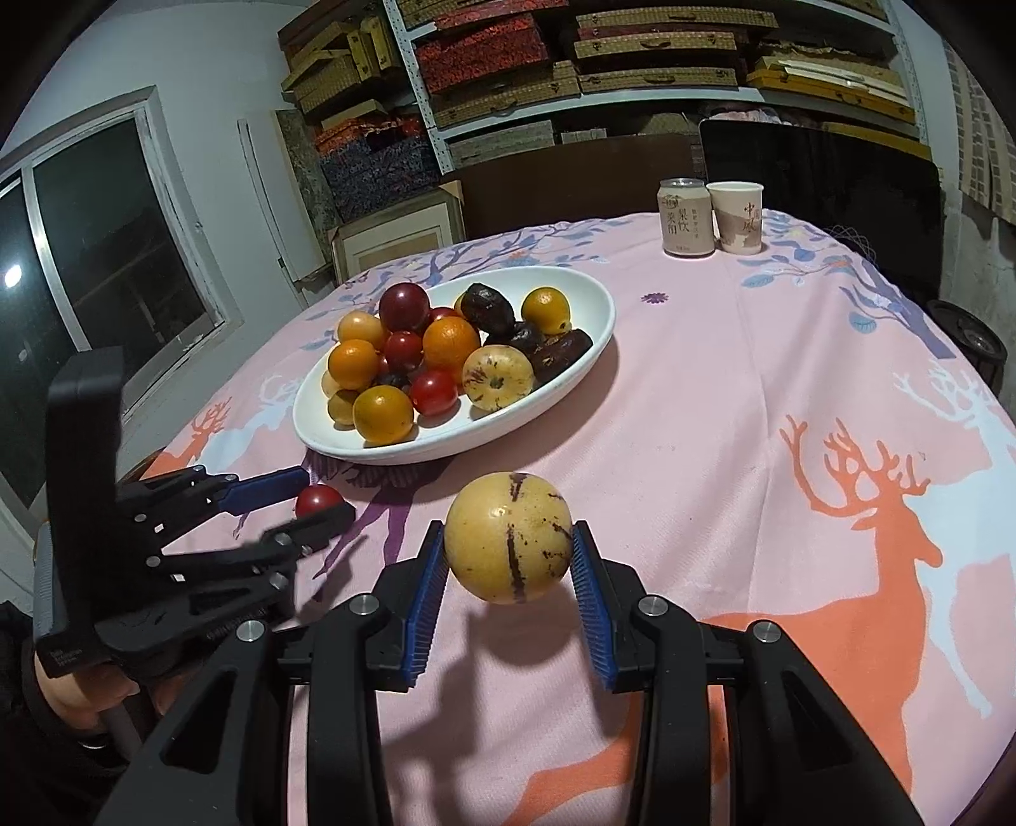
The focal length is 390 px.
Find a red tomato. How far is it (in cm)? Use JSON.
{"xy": [435, 391], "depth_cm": 23.6}
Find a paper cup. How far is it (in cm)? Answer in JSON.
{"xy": [735, 199], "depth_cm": 32.5}
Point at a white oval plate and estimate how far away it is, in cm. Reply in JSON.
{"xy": [470, 428], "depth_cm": 18.6}
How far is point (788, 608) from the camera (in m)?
0.112
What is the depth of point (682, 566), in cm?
13.0
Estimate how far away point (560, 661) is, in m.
0.124
